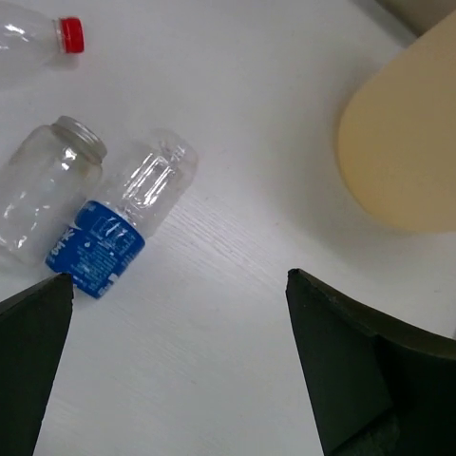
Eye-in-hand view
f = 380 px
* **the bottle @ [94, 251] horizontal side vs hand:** Left.
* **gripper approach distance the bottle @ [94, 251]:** 11.1 centimetres.
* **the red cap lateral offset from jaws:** 11.0 centimetres left.
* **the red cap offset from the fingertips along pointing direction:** 29.8 centimetres.
